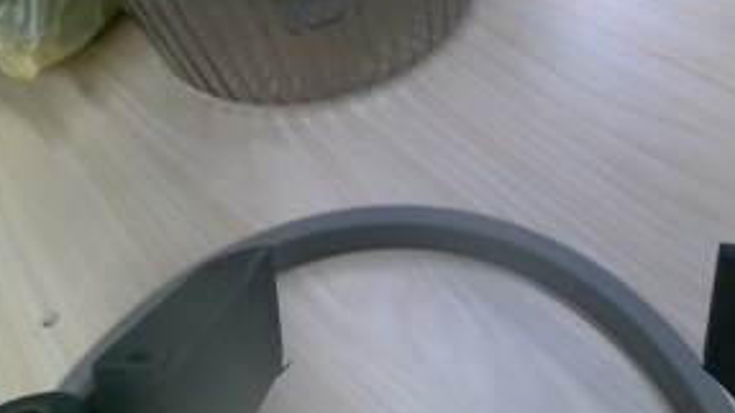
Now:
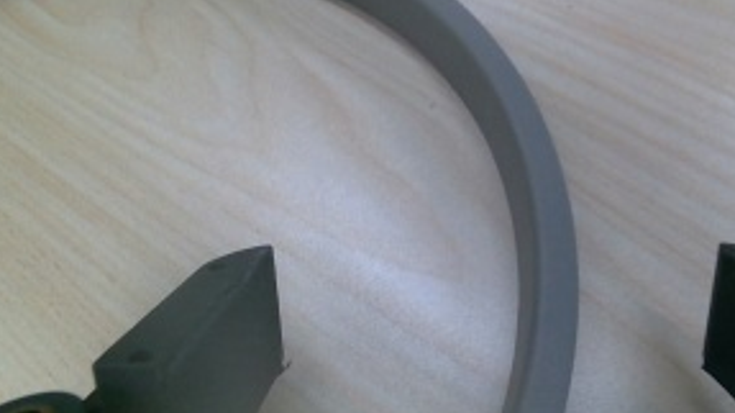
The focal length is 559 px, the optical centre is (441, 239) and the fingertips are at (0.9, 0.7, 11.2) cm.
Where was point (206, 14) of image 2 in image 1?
[456, 306]
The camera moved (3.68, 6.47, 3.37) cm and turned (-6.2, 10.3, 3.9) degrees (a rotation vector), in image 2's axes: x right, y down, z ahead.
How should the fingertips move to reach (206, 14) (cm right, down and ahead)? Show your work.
In image 1: (456, 306)
Lens distortion: small
With the camera's turn undone = (456, 306) rotated by (6.2, -10.3, -3.9) degrees = (358, 248)
Shift in y = 248 − 14 = 234 px
Pixels from centre = 248 − 239 = 9 px
Depth = (focal length × move down − pixels from centre × move ahead) ÷ shift = (559 × 6.47 − 9 × 3.37) ÷ 234 = (3616.73 − 30.33) ÷ 234 = 3586.4 ÷ 234 = 15.3 cm
Right of the camera = (x − centre x) × depth ÷ focal length = (206 − 441) × 15.3 ÷ 559 = -6.4 cm
Down from the camera = (y − centre y) × depth ÷ focal length = (14 − 239) × 15.3 ÷ 559 = -6.2 cm
From the fingertips = (right, down, depth) − fingertips = (-6.4, -6.2, 15.3) − (0.9, 0.7, 11.2) = (-7.3, -6.9, 4.1) cm
Between the fingers? no
